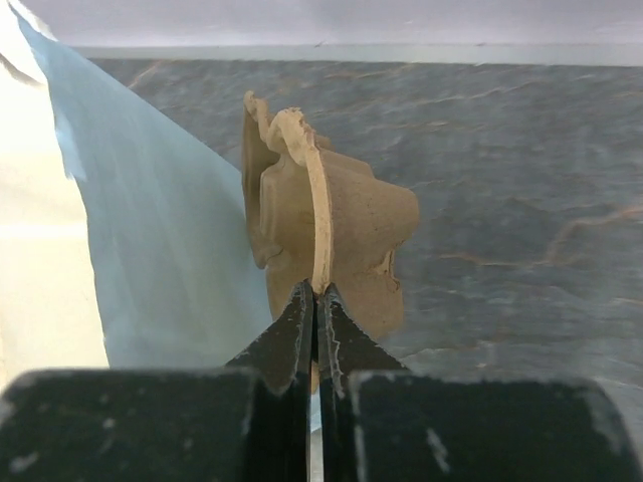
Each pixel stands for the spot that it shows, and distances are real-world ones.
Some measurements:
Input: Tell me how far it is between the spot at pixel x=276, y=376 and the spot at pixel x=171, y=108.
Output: ~21.1 inches
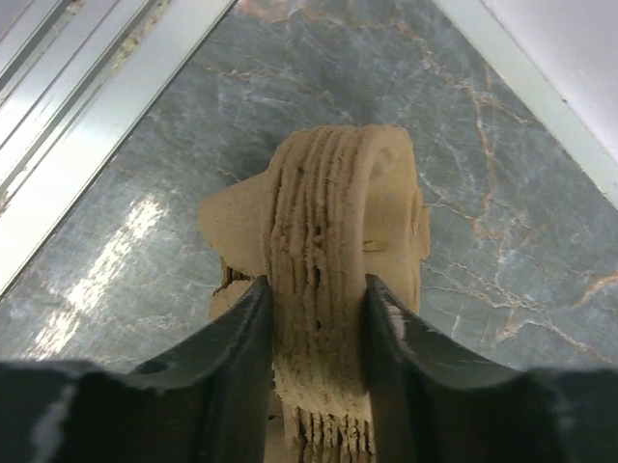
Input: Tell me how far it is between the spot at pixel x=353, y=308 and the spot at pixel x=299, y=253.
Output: ~1.0 inches
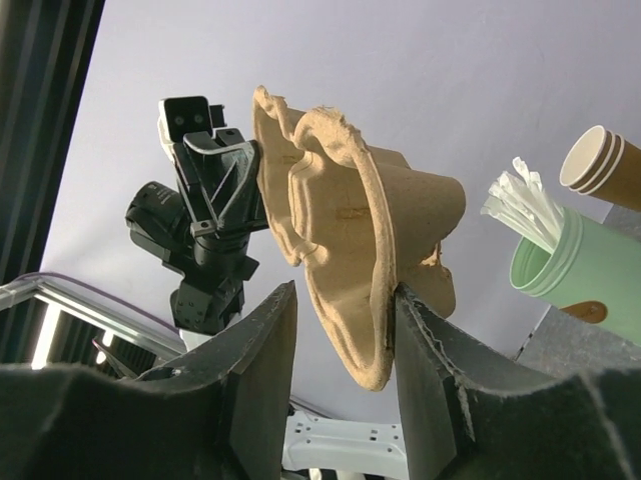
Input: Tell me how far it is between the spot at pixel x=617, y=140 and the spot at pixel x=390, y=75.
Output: ~14.6 inches
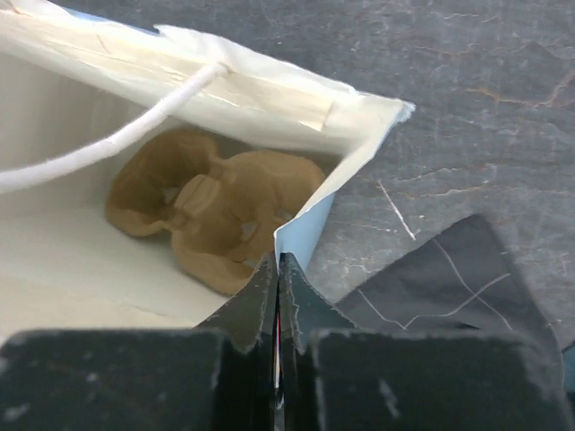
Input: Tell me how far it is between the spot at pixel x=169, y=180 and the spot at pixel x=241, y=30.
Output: ~6.6 inches
